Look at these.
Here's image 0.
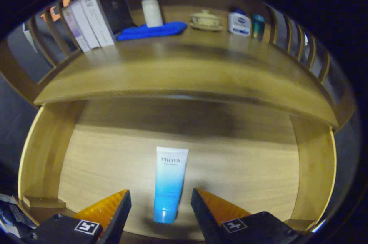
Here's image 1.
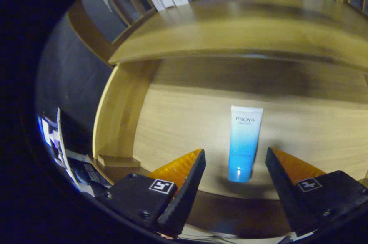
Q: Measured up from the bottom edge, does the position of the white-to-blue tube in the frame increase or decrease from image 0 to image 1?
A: increase
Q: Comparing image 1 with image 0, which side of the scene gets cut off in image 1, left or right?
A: right
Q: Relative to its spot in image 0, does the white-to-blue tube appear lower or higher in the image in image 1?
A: higher
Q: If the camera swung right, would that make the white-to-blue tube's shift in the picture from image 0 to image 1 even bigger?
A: no
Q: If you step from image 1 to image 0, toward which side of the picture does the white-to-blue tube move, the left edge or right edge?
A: left edge
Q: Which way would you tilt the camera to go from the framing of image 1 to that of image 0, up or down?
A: up
